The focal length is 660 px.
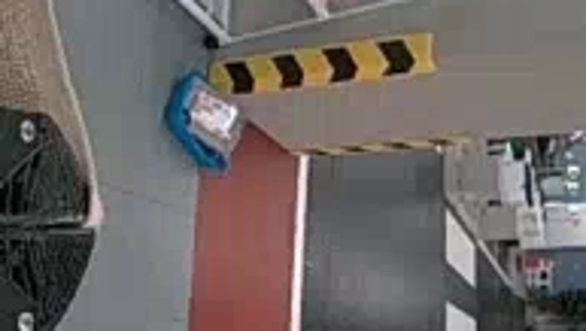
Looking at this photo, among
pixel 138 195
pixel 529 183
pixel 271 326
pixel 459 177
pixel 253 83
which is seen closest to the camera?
pixel 138 195

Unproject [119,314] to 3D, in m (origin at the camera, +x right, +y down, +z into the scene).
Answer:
(-0.489, 0.422, 1.850)

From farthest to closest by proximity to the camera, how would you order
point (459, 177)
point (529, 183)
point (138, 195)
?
point (529, 183) > point (459, 177) > point (138, 195)

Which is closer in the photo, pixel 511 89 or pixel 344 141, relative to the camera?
pixel 511 89

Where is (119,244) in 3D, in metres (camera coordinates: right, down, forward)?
(-0.491, 0.226, 1.878)

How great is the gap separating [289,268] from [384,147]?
684 millimetres

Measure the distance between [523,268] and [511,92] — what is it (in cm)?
1115.9

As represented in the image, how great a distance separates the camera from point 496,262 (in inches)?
395.54

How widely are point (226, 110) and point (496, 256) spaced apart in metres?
8.85

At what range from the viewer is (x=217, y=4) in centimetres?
233.5

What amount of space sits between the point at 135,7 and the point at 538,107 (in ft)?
4.72

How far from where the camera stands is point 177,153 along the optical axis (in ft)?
7.22

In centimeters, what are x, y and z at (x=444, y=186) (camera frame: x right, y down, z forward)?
(152.3, 21.8, 657.8)

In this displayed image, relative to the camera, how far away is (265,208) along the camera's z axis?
2.78 metres

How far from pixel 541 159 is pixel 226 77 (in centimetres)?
939.9

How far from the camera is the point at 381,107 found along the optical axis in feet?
8.07

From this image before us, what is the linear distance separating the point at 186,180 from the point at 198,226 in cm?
17.2

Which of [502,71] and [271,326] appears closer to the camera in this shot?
[502,71]

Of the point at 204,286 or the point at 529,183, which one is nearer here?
the point at 204,286

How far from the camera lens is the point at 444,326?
19.978ft

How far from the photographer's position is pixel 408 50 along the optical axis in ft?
6.95

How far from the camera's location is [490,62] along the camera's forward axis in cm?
208.2

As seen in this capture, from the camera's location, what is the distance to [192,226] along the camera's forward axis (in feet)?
7.35
